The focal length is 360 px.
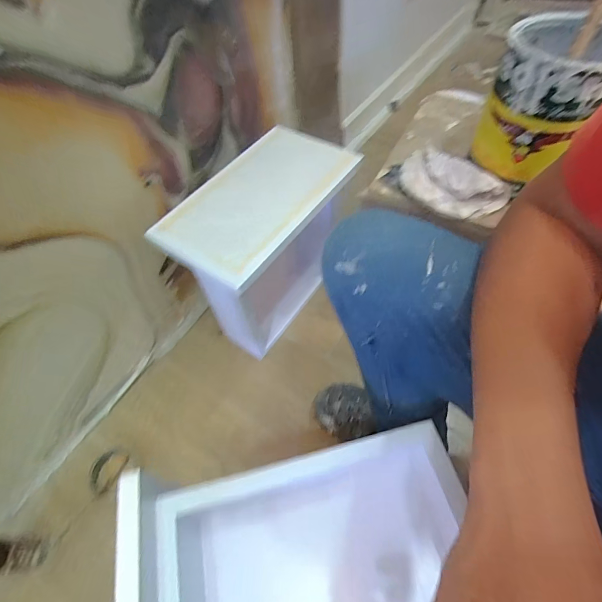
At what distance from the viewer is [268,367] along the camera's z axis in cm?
80.6

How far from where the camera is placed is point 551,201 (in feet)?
0.945

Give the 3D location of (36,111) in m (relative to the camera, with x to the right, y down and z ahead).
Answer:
(-0.329, -0.236, 0.446)

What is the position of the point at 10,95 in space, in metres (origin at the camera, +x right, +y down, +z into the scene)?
(-0.341, -0.242, 0.422)

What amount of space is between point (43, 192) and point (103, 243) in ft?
0.354

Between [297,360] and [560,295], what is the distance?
1.987 ft

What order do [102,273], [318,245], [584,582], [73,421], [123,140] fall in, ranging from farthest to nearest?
1. [318,245]
2. [73,421]
3. [102,273]
4. [123,140]
5. [584,582]

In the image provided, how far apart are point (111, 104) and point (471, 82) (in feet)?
4.995

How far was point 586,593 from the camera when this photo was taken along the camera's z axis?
0.524 ft

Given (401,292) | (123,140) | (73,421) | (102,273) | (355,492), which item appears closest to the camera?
(401,292)

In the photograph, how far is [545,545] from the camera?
0.175 meters

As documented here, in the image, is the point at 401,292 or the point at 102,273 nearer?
the point at 401,292

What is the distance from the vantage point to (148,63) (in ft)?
1.702

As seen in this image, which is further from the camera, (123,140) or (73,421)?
(73,421)

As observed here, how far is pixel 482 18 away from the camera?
1646mm

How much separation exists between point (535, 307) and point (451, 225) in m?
0.358

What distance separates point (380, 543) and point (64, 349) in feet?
1.940

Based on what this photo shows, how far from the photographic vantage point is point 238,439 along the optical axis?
73.4 centimetres

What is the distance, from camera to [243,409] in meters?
0.764

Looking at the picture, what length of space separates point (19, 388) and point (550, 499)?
72.7cm

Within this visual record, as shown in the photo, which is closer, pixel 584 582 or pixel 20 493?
pixel 584 582

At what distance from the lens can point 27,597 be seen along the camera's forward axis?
0.610m

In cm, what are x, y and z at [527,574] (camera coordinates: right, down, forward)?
(10.6, 12.8, 16.7)
